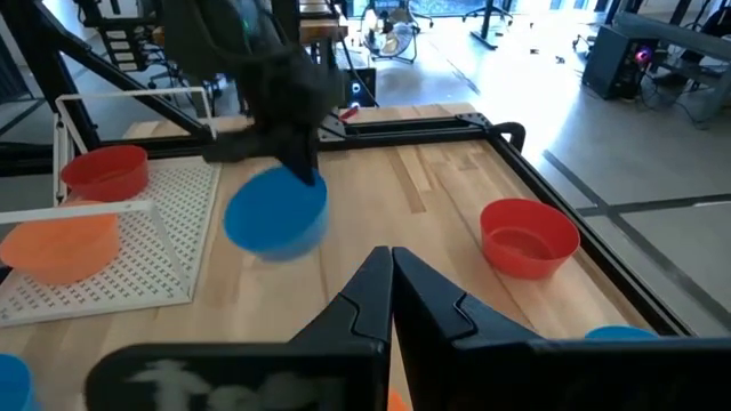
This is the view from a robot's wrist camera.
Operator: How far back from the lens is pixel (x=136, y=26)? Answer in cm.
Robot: 156.7 cm.
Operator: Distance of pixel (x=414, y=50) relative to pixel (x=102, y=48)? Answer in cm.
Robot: 329.0 cm.
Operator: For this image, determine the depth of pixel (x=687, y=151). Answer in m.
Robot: 2.479 m.
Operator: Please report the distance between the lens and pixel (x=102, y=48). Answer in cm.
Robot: 157.3 cm.
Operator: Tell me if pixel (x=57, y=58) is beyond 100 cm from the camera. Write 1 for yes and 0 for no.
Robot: 0
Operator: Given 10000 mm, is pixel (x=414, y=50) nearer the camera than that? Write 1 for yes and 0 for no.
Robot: 1
